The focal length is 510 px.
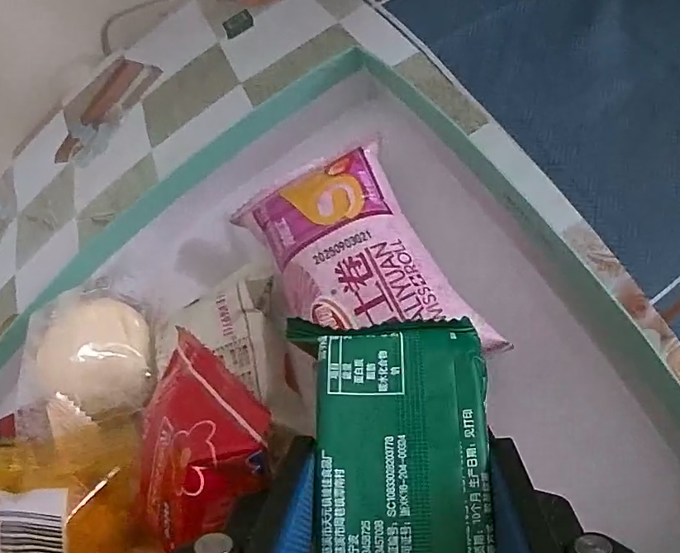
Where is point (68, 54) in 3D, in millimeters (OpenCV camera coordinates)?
(-232, -188, 356)

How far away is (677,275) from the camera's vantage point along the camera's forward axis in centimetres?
15.0

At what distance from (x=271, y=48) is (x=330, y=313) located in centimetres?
20.4

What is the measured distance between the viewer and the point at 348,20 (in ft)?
0.884

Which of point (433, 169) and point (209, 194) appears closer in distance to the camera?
point (433, 169)

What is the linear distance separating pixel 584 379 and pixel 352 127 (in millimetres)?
147

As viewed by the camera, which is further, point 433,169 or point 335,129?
point 335,129

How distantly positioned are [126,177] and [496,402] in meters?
0.246

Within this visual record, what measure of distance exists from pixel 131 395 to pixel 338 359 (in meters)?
0.107

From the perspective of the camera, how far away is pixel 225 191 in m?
0.238

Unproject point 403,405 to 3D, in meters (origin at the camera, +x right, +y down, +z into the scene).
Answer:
(0.014, 0.030, 0.114)

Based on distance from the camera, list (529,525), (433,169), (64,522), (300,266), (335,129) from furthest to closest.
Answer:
1. (335,129)
2. (433,169)
3. (300,266)
4. (64,522)
5. (529,525)

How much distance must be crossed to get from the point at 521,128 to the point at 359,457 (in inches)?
6.10

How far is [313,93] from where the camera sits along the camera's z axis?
0.723 feet

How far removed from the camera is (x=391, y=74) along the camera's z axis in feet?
0.650

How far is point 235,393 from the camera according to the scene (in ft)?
0.379

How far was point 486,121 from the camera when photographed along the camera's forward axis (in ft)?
0.676

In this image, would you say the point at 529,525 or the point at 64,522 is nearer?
the point at 529,525

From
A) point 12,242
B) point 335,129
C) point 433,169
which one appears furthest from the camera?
point 12,242

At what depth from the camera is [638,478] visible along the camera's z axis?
0.129m

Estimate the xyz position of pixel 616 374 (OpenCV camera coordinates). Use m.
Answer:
(0.088, 0.031, 0.144)

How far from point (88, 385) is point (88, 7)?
12.68 inches

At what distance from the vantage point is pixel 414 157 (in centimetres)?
20.6
